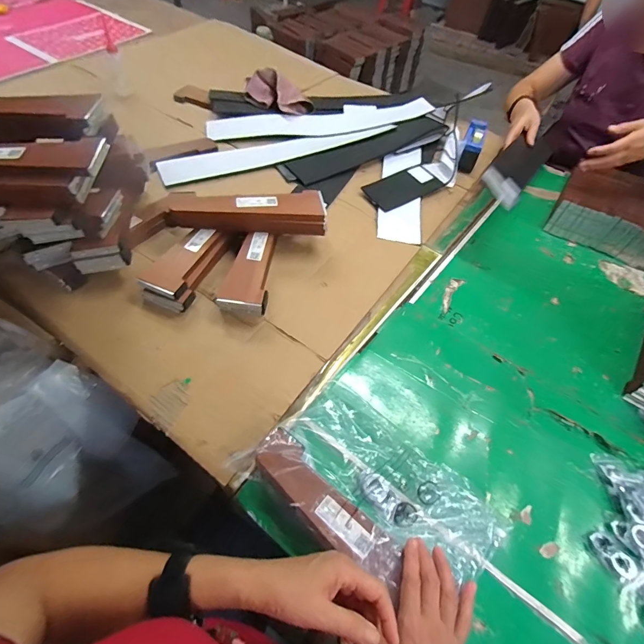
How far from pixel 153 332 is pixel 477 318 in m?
0.61

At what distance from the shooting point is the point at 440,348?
67.6 centimetres

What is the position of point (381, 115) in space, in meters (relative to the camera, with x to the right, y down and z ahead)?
(0.166, -0.587, 1.077)

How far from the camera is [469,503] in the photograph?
491mm

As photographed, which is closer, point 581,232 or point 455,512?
point 455,512

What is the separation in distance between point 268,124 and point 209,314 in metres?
0.63

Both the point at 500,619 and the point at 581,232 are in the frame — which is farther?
the point at 581,232

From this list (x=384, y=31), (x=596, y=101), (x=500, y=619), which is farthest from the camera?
(x=384, y=31)

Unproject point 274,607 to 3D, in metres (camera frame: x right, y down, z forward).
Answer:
(-0.044, 0.262, 0.317)

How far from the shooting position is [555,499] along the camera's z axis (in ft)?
1.77

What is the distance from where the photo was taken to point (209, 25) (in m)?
1.28

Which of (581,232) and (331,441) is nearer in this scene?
(331,441)

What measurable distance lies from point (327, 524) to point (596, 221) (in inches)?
33.08

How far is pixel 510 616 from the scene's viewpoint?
44.1 cm

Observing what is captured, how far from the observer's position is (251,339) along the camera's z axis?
0.64 meters

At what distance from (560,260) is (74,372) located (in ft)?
3.29

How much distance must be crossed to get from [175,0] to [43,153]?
1.78 m

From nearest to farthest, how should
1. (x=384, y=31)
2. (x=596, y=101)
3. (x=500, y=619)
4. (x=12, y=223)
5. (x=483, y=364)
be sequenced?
1. (x=500, y=619)
2. (x=12, y=223)
3. (x=483, y=364)
4. (x=596, y=101)
5. (x=384, y=31)

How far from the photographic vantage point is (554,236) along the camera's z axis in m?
0.88

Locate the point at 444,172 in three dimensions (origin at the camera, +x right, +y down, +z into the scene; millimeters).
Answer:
(305, -371, 943)

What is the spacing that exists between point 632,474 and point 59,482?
3.104 ft

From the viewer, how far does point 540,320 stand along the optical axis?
731mm

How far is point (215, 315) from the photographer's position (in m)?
0.66
